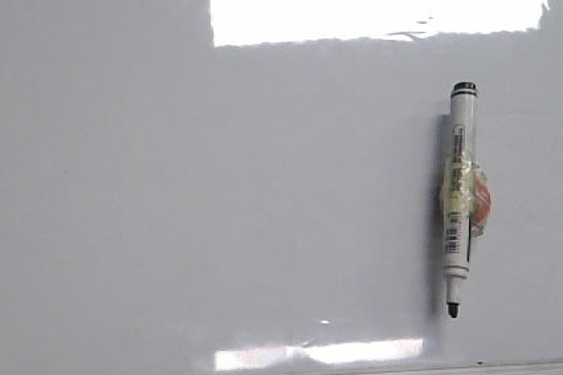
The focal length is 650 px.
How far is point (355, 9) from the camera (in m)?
0.408
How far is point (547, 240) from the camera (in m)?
0.380
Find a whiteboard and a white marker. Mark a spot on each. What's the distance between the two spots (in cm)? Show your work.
Whiteboard: pixel (84, 195), depth ≈ 35.8 cm
White marker: pixel (457, 187), depth ≈ 35.6 cm
Gap in the image plane ≈ 20.4 cm
Depth gap = 35.8 - 35.6 = 0.2 cm
Straight-line distance = sqrt(gap in the image plane^2 + depth gap^2) = sqrt(20.4^2 + 0.2^2) = 20.4 cm
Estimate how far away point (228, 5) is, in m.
0.399
